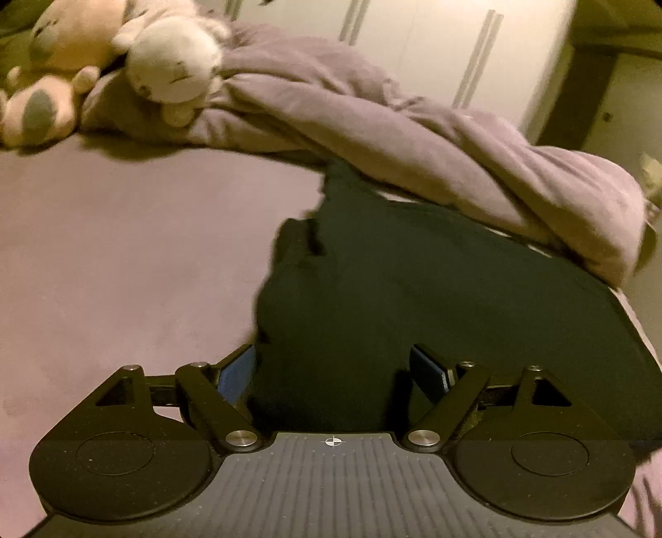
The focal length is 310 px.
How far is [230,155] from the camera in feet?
1.57

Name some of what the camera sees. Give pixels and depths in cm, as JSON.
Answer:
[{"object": "bed", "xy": [124, 248], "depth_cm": 26.4}]

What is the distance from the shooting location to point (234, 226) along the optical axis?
33.6 centimetres

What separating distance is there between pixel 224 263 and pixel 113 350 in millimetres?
138

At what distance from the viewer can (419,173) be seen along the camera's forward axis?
1.557 feet

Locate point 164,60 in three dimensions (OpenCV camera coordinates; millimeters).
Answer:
(-241, -306, 316)

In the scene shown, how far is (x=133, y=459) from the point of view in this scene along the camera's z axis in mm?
45

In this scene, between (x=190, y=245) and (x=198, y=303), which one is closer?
(x=198, y=303)

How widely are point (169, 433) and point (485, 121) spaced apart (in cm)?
98.2

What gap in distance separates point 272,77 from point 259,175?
0.660 feet

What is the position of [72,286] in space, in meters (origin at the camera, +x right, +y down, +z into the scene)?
(-0.239, 0.013, 0.209)

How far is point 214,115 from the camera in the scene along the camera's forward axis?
0.47 metres

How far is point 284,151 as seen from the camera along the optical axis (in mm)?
505

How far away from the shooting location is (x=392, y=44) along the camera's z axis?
143.0cm

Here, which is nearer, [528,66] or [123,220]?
[123,220]

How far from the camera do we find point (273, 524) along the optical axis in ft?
0.12

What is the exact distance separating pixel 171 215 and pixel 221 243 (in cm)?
8.4

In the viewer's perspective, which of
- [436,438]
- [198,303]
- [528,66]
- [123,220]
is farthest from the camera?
[528,66]
